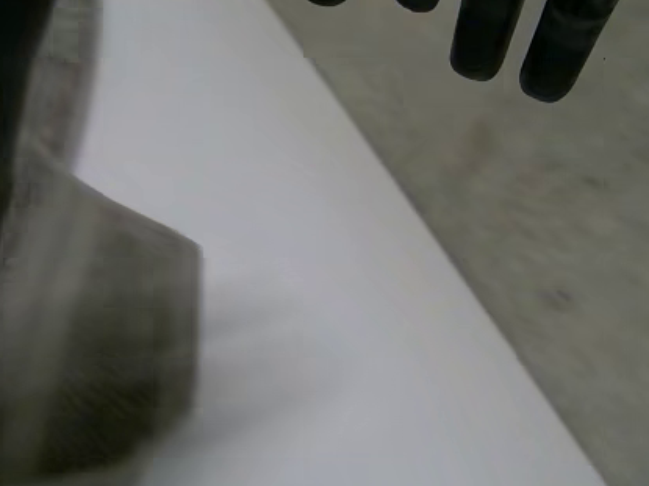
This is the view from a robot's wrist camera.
Can you tell how much farther the camera is from pixel (585, 435) than from pixel (208, 297)?
Roughly 25.0cm.
Can you tell how much farther the camera is from pixel (191, 44) than from pixel (168, 436)?
Roughly 26.5cm.
Can you tell how much farther the camera is from pixel (404, 128) than from pixel (135, 428)?
Roughly 42.7cm.
Range to pixel (316, 92)?
Roughly 72.3cm.
For the log: distance between pixel (191, 44) and pixel (168, 436)?
Roughly 38.9cm.
I want to know how far pixel (208, 297) is from pixel (135, 428).
Roughly 10.7cm.
